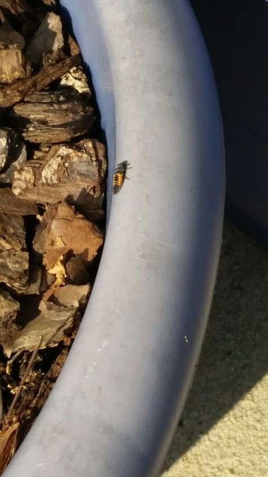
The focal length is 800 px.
Not the length, the width: how wide is the dark wood chip at pixel (66, 178)? Use cm. Roughly is fine.
Answer: Approximately 2 centimetres.
How far off is the dark wood chip at pixel (66, 178) from whoever took this picture? Use cm. Roughly is fine.
Answer: The camera is 26 centimetres from the dark wood chip at pixel (66, 178).
Now find how far the yellow and black striped insect at pixel (119, 176) is from the dark wood chip at pixel (66, 178). Use cm. Roughly is fine.
Answer: Around 3 centimetres, point to point.
